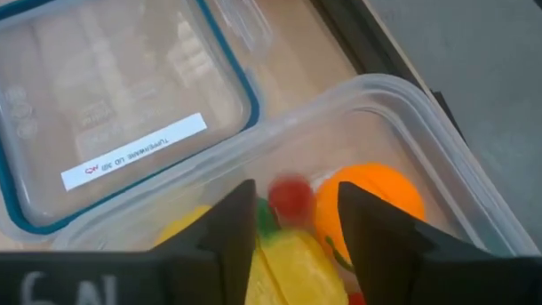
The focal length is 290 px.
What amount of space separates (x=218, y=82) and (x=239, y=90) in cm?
1.6

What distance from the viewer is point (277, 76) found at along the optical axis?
0.20 m

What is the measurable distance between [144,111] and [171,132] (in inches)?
0.96

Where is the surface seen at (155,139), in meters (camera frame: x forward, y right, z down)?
(0.184, -0.074, -0.009)

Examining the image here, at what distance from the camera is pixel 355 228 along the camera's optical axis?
3.49 inches

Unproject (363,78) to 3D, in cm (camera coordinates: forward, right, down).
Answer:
(13.1, 4.2, -3.3)

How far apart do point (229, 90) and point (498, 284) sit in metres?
0.18

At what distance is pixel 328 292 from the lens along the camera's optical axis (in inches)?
5.02

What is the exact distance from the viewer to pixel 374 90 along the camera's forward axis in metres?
0.13

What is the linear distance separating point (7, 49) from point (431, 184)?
28.3 centimetres

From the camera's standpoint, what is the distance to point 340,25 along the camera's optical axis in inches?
7.91

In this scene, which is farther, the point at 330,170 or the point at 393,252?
the point at 330,170

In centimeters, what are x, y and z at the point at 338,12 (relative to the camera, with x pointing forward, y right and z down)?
(19.7, 4.6, -9.6)

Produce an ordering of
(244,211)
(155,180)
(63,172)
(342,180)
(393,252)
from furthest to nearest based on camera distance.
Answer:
(63,172)
(342,180)
(155,180)
(244,211)
(393,252)

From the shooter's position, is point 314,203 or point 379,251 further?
point 314,203

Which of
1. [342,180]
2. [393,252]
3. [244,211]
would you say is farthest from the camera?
[342,180]

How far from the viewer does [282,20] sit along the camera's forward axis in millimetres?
211

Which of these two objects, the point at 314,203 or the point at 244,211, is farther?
the point at 314,203

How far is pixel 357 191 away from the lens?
9.4 centimetres

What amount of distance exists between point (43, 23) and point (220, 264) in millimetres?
239

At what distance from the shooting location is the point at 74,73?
7.71 inches

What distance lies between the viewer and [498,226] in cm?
11.6

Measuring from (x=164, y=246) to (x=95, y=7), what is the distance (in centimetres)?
22.1
